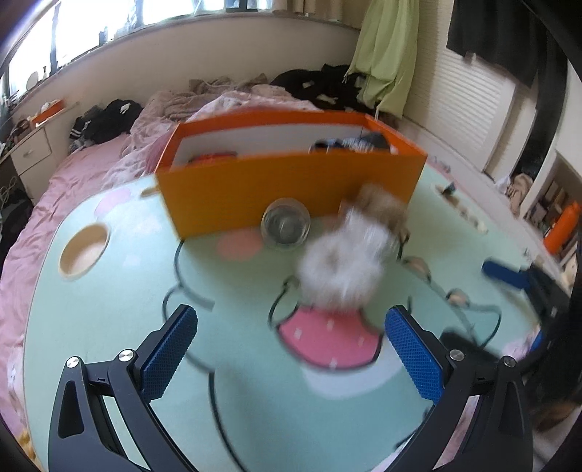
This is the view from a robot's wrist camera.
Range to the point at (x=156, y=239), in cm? 18.2 centimeters
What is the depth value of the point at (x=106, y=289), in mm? 142 millimeters
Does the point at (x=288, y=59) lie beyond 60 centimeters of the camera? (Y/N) Y
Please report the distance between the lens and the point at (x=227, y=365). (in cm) 11.4 centimeters
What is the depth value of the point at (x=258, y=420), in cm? 9.2 centimeters
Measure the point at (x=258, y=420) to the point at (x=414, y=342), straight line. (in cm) 9.1 centimeters
